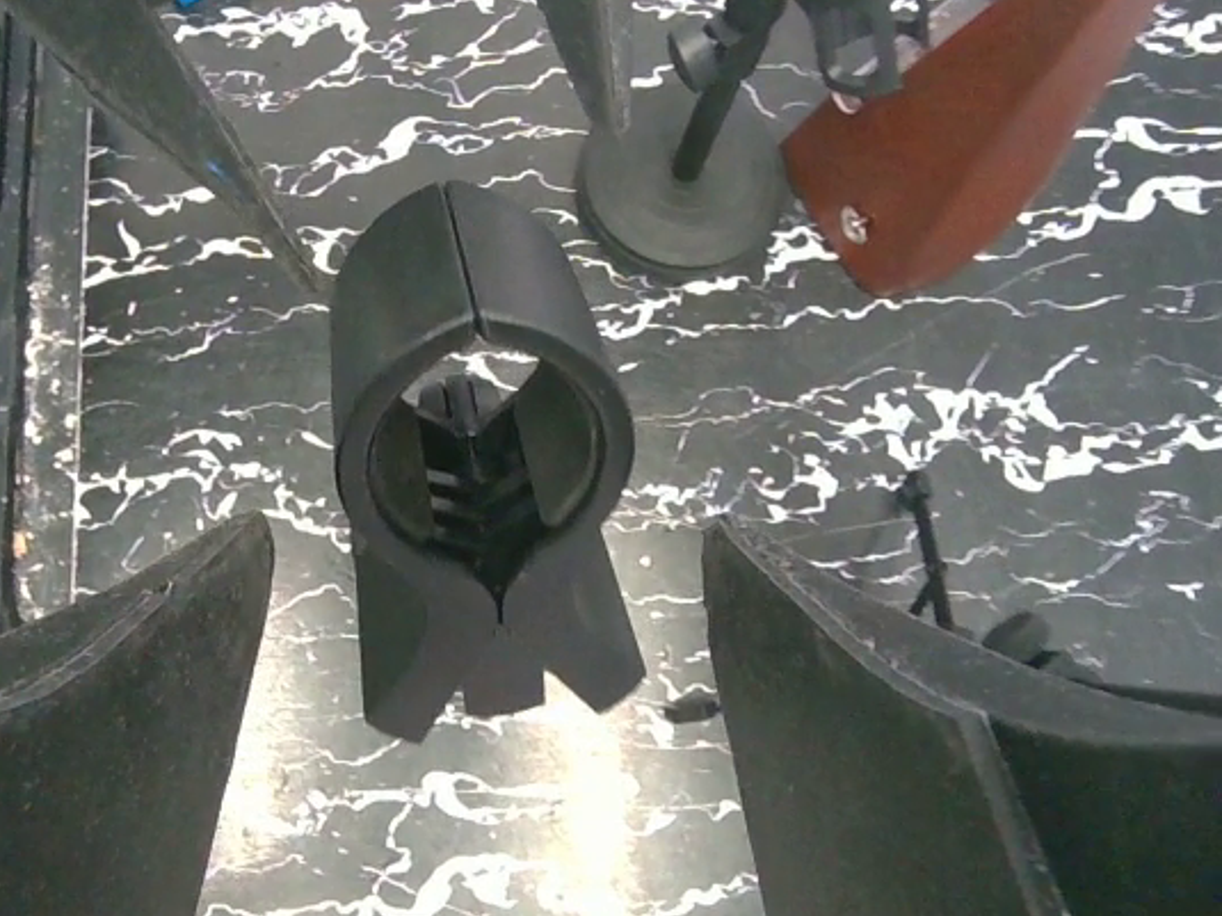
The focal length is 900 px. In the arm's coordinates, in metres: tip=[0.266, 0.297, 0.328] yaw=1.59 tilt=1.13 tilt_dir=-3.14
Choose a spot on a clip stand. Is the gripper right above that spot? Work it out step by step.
Clip stand: at (681, 190)
Going straight down, the gripper lands at: (482, 539)
Error right in the picture ≈ 0.114 m
Error up in the picture ≈ 0.224 m
Picture right, in the arm's axes = (cos(yaw), sin(yaw)) = (cos(1.59), sin(1.59)) = (-0.019, 1.000)
Picture up, in the arm's axes = (-sin(yaw), cos(yaw)) = (-1.000, -0.019)
Move = error right × picture right + error up × picture up = 0.114 × (-0.019, 1.000) + 0.224 × (-1.000, -0.019) = (-0.226, 0.110) m
New position = tip + move = (0.266, 0.297) + (-0.226, 0.110) = (0.040, 0.407) m
Distance to move = √((-0.226)² + 0.110²) = 0.251 m
Lined up (within 0.02 m)? 0.251 ≥ 0.02, so no
